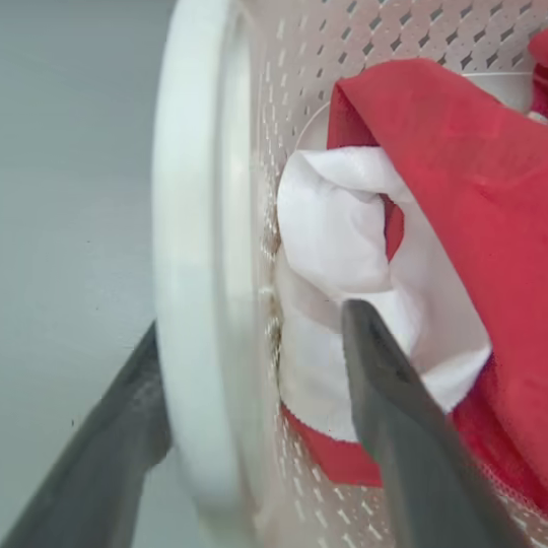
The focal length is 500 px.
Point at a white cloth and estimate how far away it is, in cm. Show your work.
Location: (333, 268)
Endpoints: (278, 297), (464, 289)
Span in pixels = √((464 - 278)² + (297 - 289)²) = 186 px
Actual span ≈ 6.1 cm
Distance from the camera = focal length · actual span / span in pixels = 500 · 6.1 / 186 = 16.4 cm
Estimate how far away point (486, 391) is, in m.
0.163
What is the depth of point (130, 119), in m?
0.258
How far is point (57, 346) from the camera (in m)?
0.257
